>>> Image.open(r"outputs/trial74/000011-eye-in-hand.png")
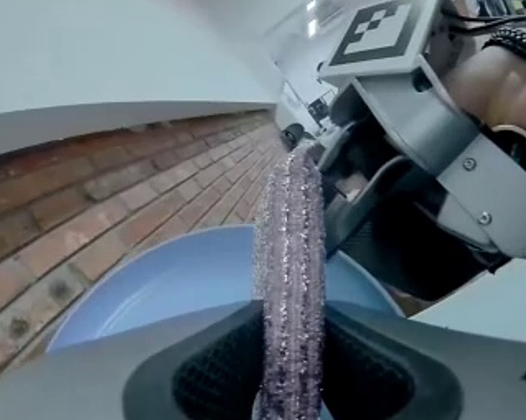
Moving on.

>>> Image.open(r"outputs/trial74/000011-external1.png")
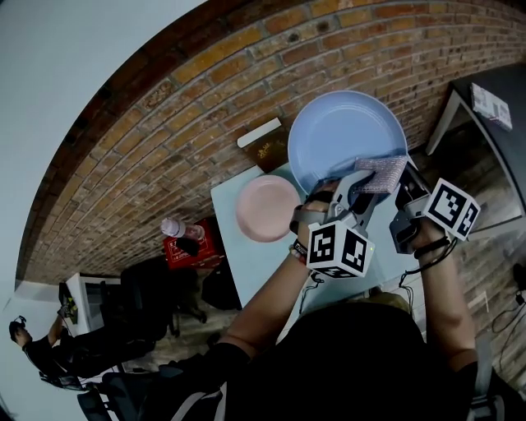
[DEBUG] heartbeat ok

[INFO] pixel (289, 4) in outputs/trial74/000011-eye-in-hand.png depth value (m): 2.128
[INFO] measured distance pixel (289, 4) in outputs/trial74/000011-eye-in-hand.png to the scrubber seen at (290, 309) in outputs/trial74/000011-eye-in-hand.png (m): 3.037
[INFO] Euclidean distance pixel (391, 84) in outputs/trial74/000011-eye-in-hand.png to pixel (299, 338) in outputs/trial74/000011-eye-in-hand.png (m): 0.109
